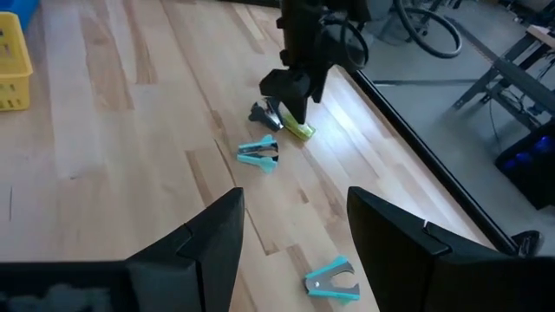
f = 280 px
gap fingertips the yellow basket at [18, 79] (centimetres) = 33.3
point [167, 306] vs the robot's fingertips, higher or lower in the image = lower
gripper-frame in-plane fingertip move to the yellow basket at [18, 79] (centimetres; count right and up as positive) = [-26.9, 2.8]
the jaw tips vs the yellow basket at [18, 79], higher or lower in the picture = lower
